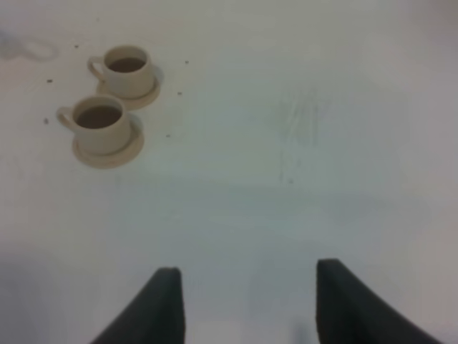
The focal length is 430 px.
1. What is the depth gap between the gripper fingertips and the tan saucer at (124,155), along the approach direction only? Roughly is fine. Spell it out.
Thirty-four centimetres
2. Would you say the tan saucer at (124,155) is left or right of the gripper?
Left
